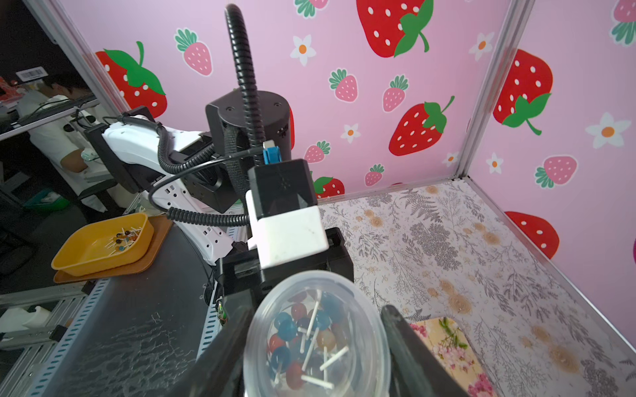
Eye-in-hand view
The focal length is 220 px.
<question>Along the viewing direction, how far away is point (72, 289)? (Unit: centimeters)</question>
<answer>65.0 cm.</answer>
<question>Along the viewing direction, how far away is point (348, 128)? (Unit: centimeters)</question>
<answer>69.5 cm.</answer>
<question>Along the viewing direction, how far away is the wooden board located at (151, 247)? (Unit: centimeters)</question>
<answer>72.7 cm.</answer>
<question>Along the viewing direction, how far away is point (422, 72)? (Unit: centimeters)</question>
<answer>61.4 cm.</answer>
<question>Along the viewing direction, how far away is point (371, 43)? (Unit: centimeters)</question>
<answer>55.8 cm.</answer>
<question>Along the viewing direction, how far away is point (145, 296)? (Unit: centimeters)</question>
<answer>61.8 cm.</answer>
